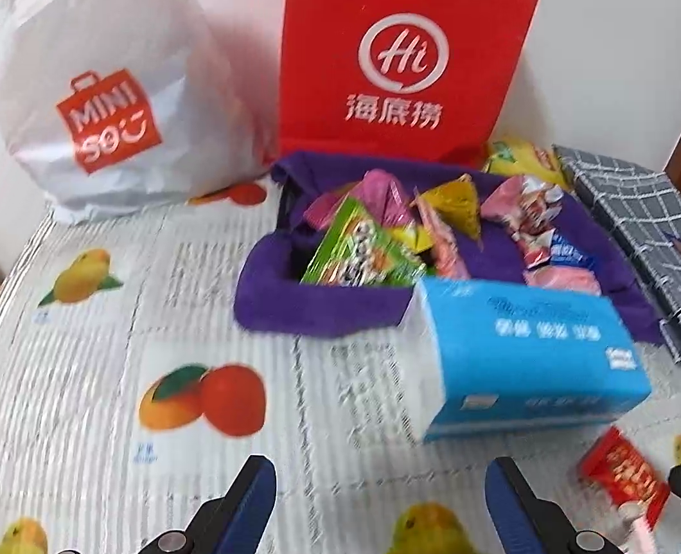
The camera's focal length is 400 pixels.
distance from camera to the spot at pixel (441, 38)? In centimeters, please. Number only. 32.4
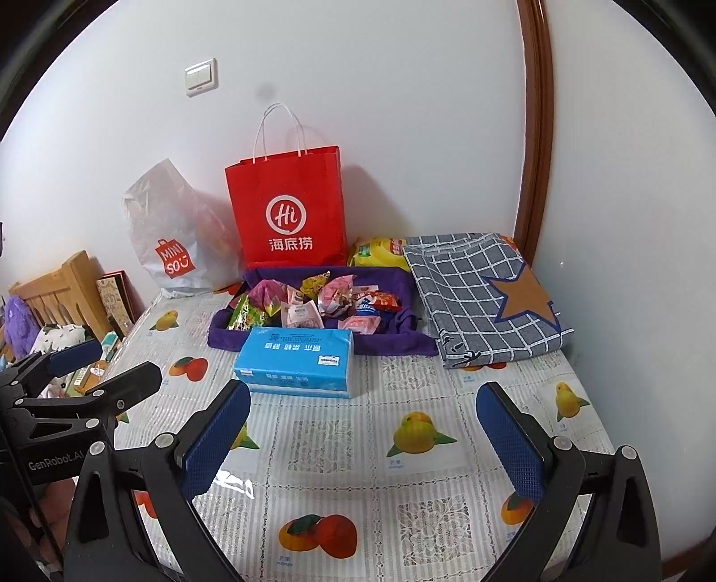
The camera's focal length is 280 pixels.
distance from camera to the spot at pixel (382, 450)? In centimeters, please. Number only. 29.7
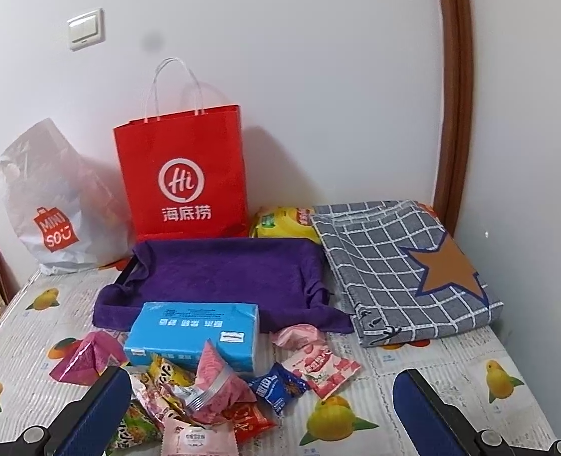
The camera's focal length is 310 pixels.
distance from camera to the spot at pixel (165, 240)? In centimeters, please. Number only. 57.8
